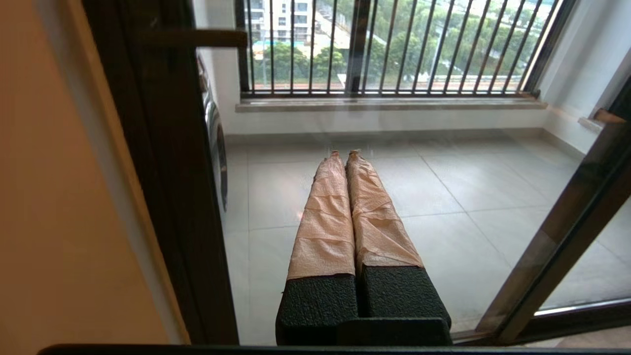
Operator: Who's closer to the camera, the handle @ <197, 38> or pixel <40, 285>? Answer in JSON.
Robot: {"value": "handle @ <197, 38>"}
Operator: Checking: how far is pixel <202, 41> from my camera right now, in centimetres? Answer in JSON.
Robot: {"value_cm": 35.9}
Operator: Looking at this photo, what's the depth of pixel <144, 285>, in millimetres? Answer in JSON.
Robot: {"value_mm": 480}
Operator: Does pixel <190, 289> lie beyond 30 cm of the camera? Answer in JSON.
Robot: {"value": true}
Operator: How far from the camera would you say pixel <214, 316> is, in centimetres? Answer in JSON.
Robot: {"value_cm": 70.9}
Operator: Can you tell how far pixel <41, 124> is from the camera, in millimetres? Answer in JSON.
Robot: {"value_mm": 315}
